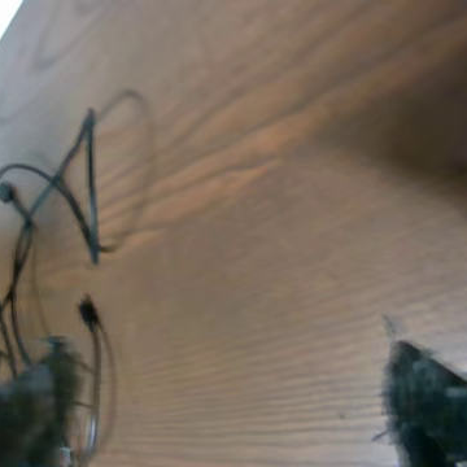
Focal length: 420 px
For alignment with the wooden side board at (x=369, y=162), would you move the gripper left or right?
right
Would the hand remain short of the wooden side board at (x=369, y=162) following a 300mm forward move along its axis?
no
